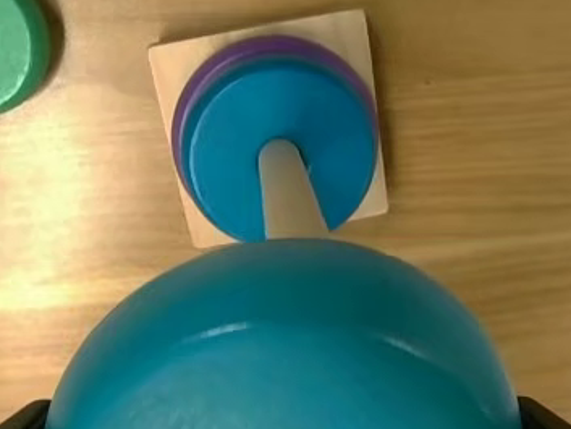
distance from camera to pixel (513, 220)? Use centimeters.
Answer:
About 29.3cm from the camera.
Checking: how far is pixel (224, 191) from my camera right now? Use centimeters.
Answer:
21.5cm.
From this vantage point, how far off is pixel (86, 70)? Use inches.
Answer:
It's 10.1in away.
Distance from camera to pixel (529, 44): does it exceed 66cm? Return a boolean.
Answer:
False
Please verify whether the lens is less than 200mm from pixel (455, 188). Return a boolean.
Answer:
False
